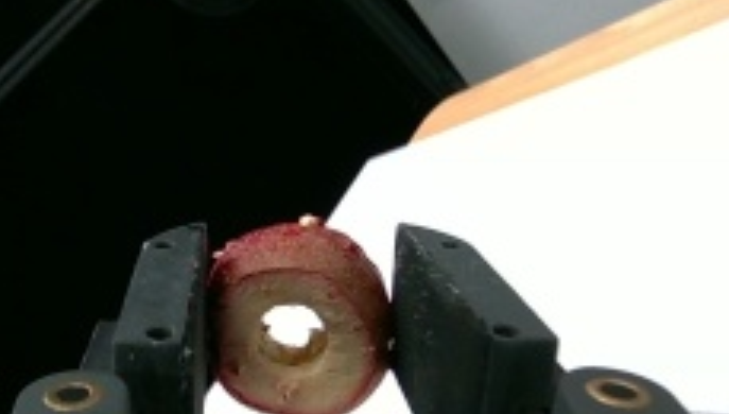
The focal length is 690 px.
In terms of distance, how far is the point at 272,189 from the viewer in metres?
1.479

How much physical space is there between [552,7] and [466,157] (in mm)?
1253

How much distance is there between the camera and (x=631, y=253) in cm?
30.8

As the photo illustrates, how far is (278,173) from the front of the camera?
1.490m

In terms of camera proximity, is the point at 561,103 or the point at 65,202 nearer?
the point at 561,103

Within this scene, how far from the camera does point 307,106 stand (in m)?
1.530

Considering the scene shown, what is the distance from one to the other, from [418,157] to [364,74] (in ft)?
3.483

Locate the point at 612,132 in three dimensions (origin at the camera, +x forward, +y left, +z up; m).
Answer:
(0.388, -0.126, 0.038)

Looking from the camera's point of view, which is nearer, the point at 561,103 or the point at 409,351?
the point at 409,351

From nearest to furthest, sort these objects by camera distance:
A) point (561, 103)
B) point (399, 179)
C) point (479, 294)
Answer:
1. point (479, 294)
2. point (561, 103)
3. point (399, 179)

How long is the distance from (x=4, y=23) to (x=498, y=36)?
3.659 ft

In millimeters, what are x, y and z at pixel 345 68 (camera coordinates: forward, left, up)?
(1582, 49, 309)

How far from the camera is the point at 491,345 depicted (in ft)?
0.248

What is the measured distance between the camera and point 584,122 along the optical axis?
1.370 ft

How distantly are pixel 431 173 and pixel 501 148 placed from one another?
0.220 feet

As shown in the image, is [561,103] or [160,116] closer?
[561,103]

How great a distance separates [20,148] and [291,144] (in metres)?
0.566

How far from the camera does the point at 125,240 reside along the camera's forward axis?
50.97 inches

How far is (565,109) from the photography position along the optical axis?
1.461ft

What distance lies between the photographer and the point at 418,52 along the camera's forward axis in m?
1.549

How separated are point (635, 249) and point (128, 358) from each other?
0.899 feet

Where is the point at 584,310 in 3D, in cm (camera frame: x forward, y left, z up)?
(30.3, -8.8, -4.3)

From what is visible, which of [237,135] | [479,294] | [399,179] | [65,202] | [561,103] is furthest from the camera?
[237,135]
